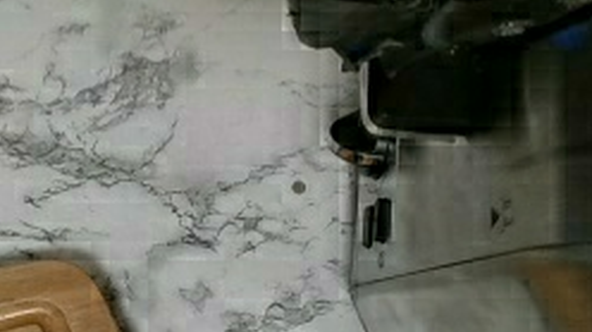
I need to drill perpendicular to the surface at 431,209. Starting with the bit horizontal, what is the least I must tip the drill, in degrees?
1 degree.
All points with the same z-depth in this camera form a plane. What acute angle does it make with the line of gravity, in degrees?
73 degrees.
